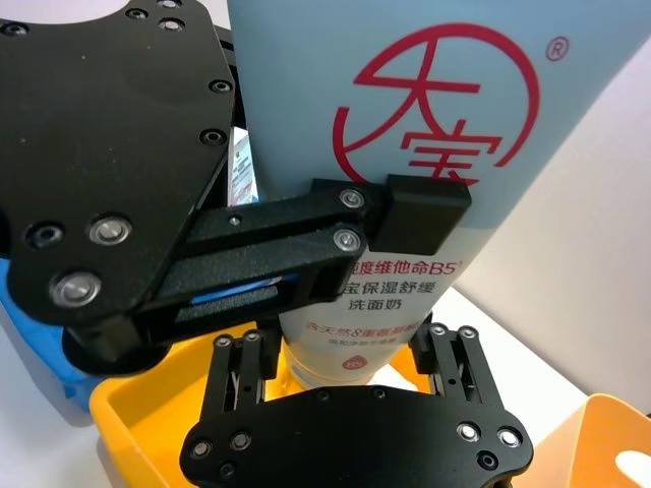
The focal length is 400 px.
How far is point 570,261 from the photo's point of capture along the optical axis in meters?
0.407

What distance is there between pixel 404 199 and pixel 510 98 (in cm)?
2.7

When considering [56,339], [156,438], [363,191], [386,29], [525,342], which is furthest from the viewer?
[525,342]

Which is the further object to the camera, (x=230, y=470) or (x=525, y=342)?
(x=525, y=342)

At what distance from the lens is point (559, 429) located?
31.9cm

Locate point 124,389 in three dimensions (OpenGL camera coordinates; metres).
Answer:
(-0.135, -0.098, -0.264)

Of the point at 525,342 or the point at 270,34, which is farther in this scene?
the point at 525,342

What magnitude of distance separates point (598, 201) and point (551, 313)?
143 mm

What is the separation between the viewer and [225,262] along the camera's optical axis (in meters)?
0.064

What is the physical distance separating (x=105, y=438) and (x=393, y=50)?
0.886 feet

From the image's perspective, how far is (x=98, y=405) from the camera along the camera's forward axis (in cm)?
24.9

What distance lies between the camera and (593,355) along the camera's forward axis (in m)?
0.431

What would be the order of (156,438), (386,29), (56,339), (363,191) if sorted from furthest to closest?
(156,438)
(56,339)
(363,191)
(386,29)

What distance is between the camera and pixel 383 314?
13.1 centimetres

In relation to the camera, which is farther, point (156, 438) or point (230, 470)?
point (156, 438)

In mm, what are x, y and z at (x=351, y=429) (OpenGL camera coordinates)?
(7, -50, -107)

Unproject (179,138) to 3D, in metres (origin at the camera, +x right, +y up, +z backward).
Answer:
(-0.024, 0.017, -0.066)

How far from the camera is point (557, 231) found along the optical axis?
1.322 ft

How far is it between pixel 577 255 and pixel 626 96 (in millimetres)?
154

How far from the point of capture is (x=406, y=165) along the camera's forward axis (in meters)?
0.083

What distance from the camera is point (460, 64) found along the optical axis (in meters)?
0.068

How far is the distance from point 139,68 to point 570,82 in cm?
7.9
